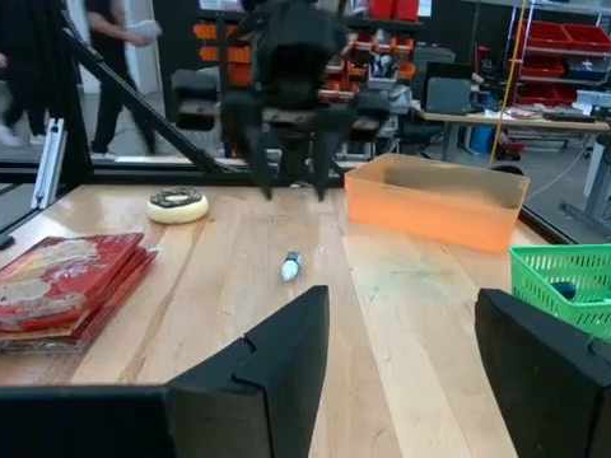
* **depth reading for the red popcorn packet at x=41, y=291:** 339mm
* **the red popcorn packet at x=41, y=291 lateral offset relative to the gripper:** left 278mm
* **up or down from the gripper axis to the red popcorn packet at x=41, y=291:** down
